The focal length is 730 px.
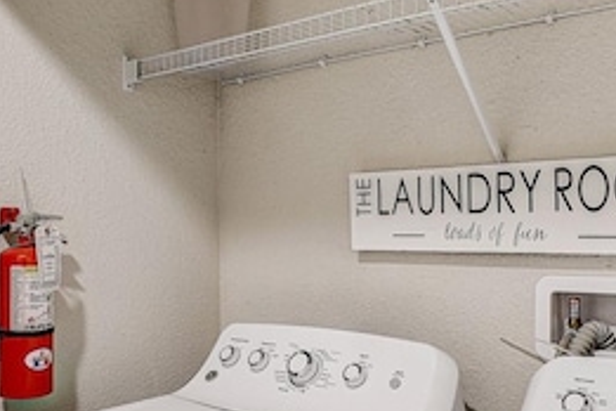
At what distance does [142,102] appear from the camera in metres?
1.88

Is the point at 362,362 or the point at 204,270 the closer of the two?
the point at 362,362

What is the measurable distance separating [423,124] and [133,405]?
930 millimetres

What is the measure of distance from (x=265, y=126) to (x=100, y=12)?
510mm

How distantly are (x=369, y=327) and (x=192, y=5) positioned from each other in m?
0.92

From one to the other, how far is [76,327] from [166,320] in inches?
10.7

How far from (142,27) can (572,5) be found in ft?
3.43

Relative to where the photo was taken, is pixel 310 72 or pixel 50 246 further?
pixel 310 72

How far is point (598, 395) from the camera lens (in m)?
1.23

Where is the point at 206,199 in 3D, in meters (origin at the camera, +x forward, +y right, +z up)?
(2.06, -0.29, 0.01)

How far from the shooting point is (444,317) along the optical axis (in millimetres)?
1647

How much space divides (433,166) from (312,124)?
367 mm

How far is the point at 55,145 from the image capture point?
66.0 inches

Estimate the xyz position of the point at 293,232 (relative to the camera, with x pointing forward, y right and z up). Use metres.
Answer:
(1.92, -0.04, -0.07)

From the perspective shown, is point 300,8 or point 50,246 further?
point 300,8

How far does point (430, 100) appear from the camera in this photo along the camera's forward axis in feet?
5.53

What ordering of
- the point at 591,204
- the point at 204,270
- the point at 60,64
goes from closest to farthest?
the point at 591,204, the point at 60,64, the point at 204,270

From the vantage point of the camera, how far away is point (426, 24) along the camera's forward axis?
5.09ft

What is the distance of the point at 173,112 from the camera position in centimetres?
197

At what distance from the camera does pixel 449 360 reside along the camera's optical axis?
143 cm

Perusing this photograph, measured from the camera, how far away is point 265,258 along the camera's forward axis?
1.98 meters

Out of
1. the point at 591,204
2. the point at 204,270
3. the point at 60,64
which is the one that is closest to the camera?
the point at 591,204

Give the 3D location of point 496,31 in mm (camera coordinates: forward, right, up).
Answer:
(1590, 407, 373)
